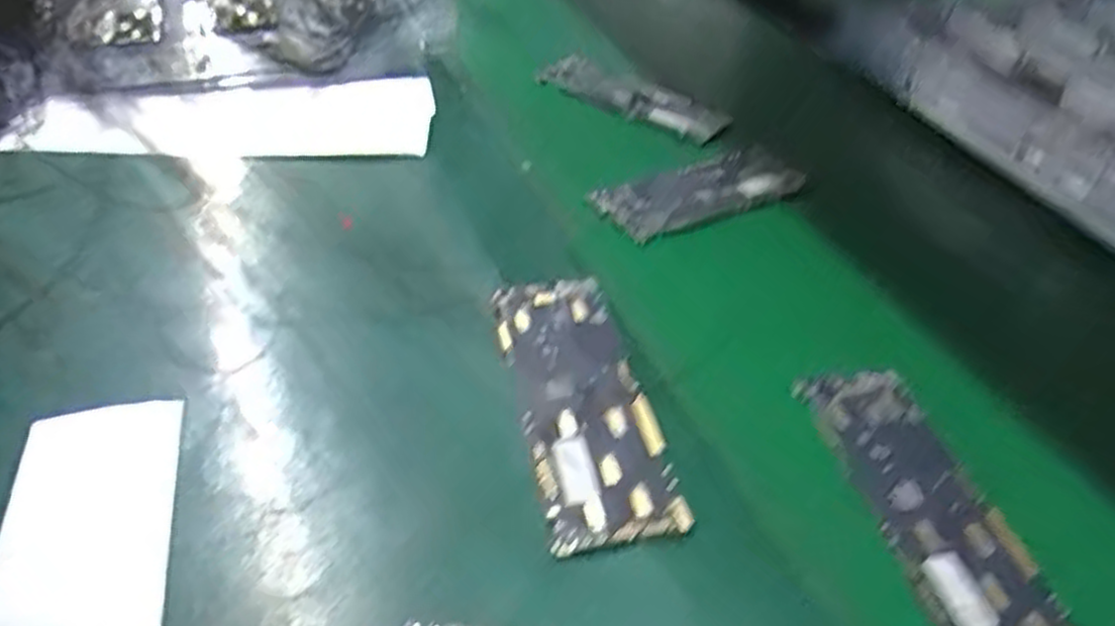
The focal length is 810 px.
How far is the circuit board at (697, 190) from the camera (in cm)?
43.7
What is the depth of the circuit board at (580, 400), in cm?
29.6
